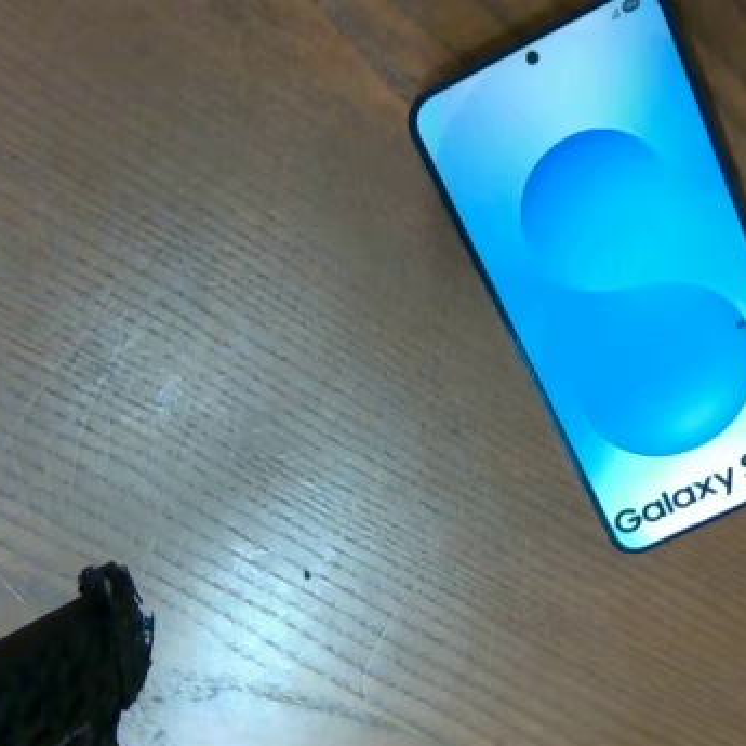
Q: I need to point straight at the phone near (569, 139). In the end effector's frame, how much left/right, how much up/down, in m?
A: 0.030 m to the right, 0.050 m up
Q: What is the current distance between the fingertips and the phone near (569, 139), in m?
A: ~0.142 m
